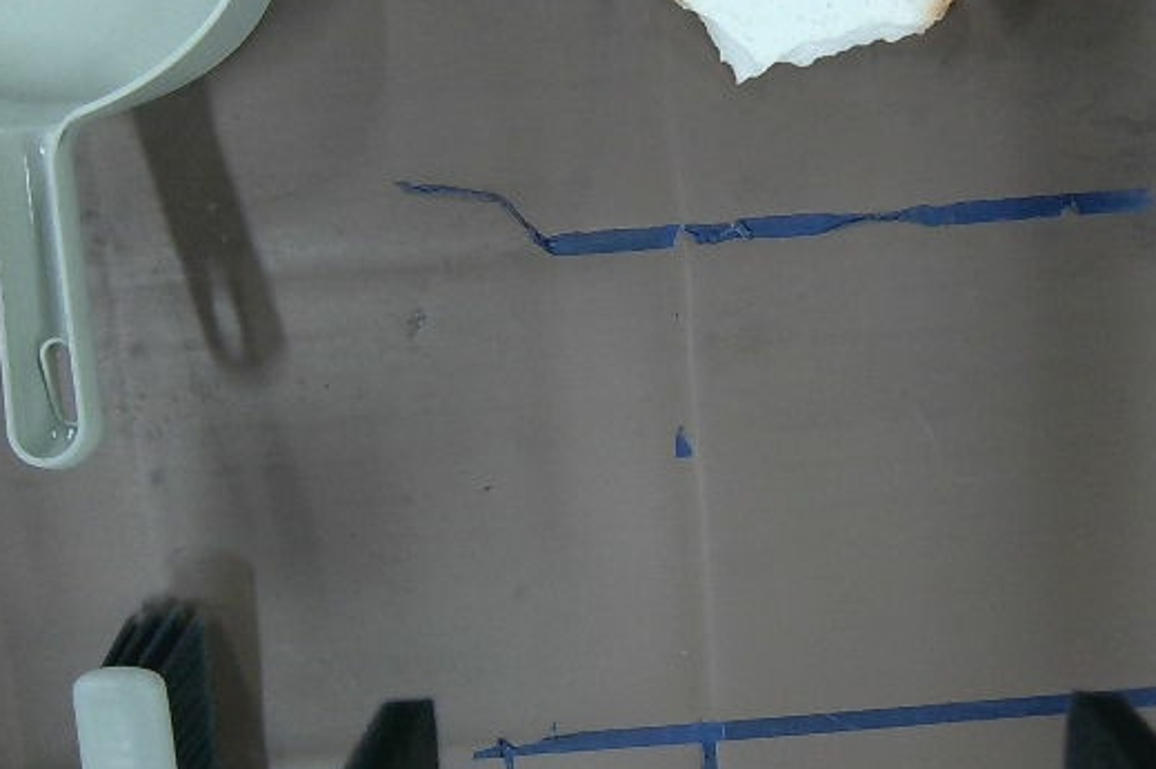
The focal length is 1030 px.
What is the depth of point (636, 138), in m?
0.453
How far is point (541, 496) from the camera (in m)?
0.478
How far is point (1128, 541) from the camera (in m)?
0.487
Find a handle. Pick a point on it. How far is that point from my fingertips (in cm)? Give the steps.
Where the fingertips would meet: pixel (747, 721), depth ≈ 16.0 cm
Handle: pixel (32, 203), depth ≈ 38.7 cm
Forward = object depth - fingertip depth = 38.7 - 16.0 = 22.7 cm
Right of the fingertips ≈ -25.2 cm
Down from the fingertips ≈ -11.2 cm
Total distance = sqrt(forward^2 + right^2 + down^2) = sqrt(22.7^2 + (-25.2)^2 + (-11.2)^2) = 35.7 cm
